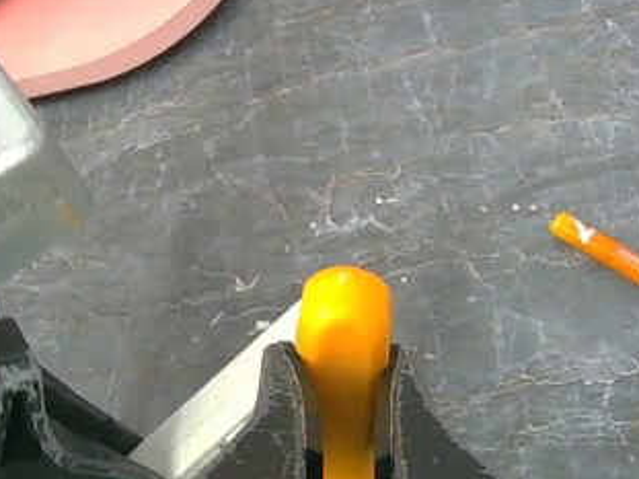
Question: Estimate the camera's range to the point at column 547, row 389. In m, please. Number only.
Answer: 0.288

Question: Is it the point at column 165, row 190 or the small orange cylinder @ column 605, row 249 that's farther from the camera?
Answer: point at column 165, row 190

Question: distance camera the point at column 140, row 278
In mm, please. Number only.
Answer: 380

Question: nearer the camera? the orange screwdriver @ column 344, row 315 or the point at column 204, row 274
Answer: orange screwdriver @ column 344, row 315

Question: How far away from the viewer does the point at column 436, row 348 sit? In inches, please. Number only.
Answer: 12.3

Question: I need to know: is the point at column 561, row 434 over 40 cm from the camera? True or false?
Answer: False.

